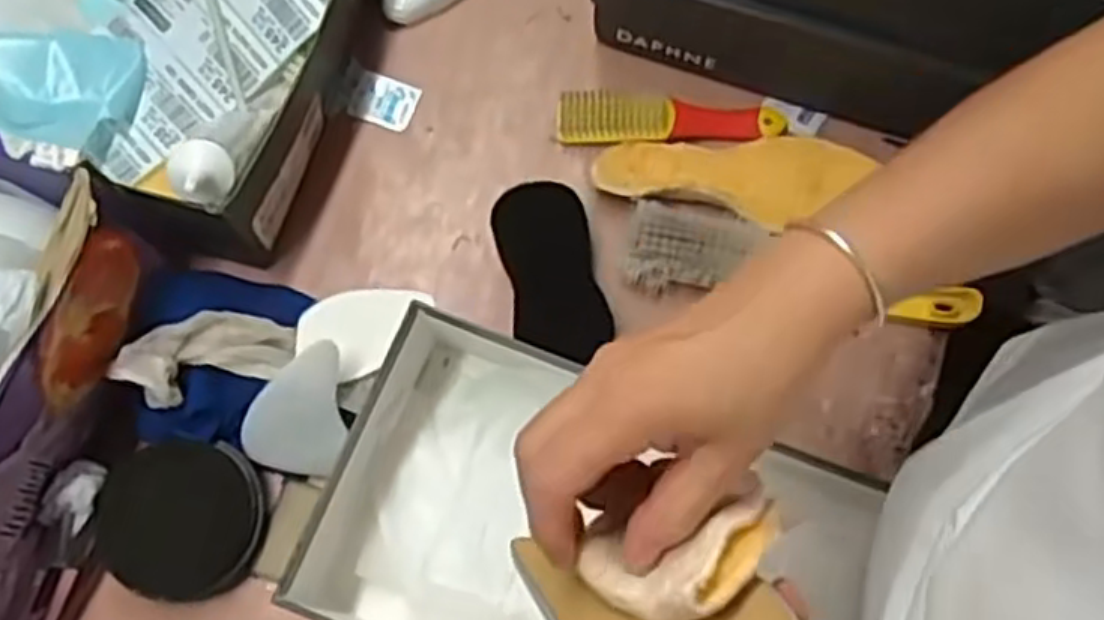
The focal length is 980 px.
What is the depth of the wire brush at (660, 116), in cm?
68.9
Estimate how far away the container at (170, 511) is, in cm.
57.8
